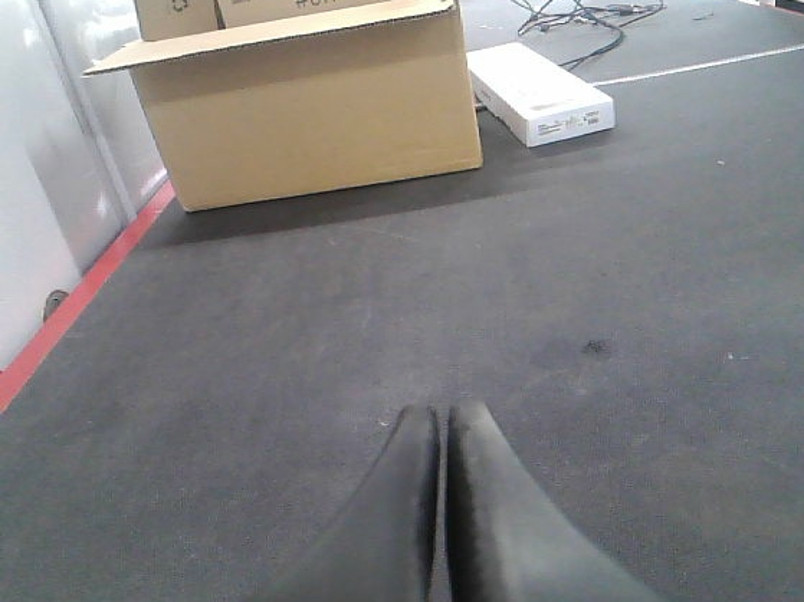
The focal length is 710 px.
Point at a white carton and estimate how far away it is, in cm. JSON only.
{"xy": [541, 101], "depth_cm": 111.5}
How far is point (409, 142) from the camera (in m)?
1.007
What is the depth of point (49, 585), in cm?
46.9
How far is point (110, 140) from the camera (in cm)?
112.5
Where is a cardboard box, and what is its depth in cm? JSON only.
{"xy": [353, 96], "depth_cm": 97.4}
